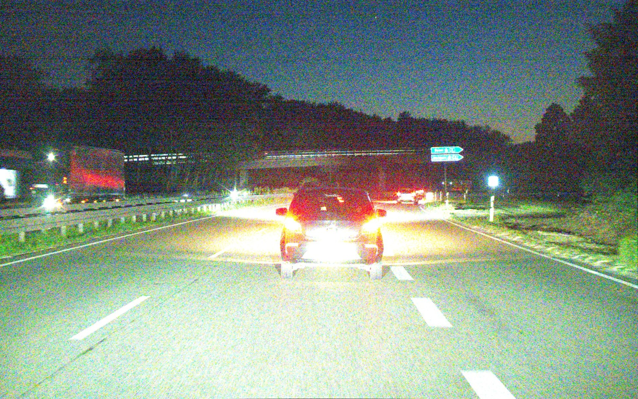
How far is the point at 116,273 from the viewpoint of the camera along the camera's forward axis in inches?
744

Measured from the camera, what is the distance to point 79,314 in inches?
515

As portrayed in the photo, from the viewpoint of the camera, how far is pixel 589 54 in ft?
107

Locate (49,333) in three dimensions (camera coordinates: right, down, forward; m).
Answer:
(-2.71, 1.39, 11.54)

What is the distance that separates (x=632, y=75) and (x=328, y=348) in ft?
68.0

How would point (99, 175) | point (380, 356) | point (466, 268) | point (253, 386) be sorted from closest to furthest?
point (253, 386) → point (380, 356) → point (466, 268) → point (99, 175)

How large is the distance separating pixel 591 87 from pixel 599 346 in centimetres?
1993

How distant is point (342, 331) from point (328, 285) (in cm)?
534

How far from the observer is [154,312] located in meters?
13.3

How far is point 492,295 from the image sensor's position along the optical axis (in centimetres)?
1587

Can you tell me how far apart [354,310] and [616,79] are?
58.9 feet

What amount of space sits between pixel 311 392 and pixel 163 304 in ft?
20.2

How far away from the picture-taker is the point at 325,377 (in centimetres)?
909

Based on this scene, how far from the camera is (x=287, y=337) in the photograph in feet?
37.1

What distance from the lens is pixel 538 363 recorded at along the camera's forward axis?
9.94m

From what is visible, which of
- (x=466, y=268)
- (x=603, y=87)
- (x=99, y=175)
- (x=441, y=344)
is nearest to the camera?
(x=441, y=344)

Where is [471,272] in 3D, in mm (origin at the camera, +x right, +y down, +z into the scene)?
(2711, 1342, 19983)

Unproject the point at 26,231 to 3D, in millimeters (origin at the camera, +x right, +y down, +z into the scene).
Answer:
(-6328, 772, 24839)

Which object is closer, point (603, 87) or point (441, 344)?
point (441, 344)

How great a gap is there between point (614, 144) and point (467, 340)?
20316 millimetres

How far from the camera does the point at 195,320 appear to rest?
1271cm

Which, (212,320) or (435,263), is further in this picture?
(435,263)

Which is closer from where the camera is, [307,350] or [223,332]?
[307,350]
